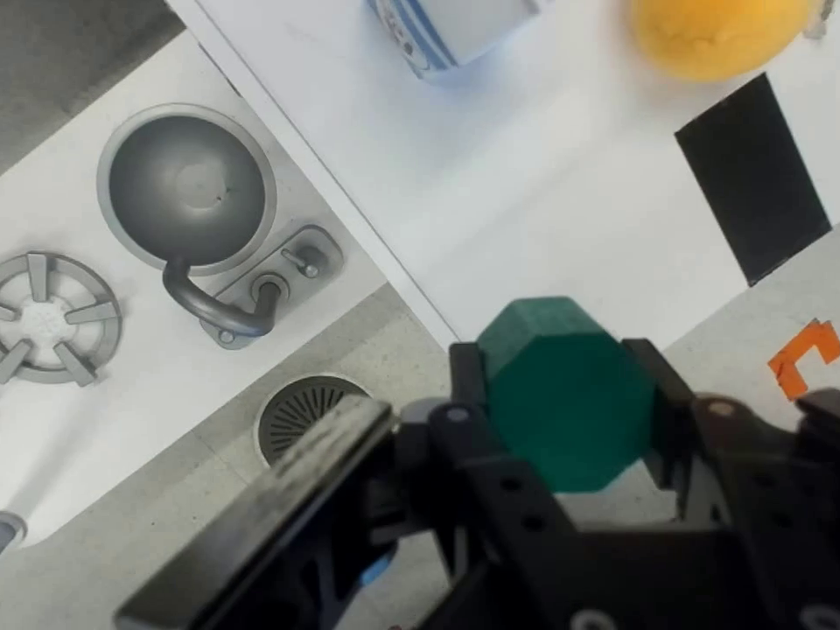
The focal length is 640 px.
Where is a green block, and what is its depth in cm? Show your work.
Location: (570, 403)
Endpoints: (492, 322), (634, 462)
Size in the image = √((634 - 492)² + (462 - 322)²) = 199 px
Physical size ≈ 5.0 cm
Distance = focal length × physical size / size in the image = 640 × 5.0 / 199 = 16.1 cm
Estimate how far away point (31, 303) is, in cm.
60.0
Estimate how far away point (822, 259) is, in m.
1.289
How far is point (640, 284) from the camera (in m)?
0.304
